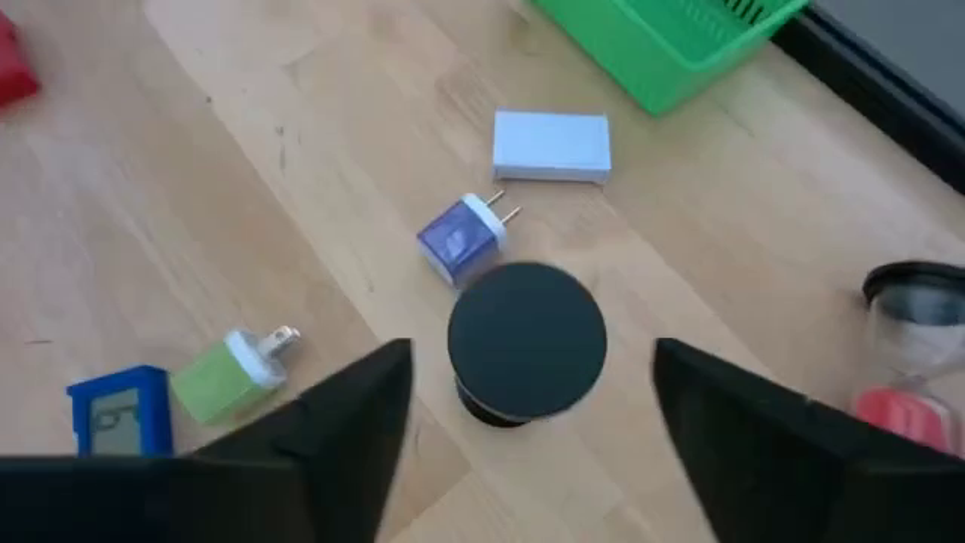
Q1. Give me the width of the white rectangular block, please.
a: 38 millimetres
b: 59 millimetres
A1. a

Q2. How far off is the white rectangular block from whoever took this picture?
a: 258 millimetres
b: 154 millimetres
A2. a

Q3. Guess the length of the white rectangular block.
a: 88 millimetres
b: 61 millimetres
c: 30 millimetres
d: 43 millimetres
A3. b

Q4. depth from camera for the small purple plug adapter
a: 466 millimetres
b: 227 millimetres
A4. b

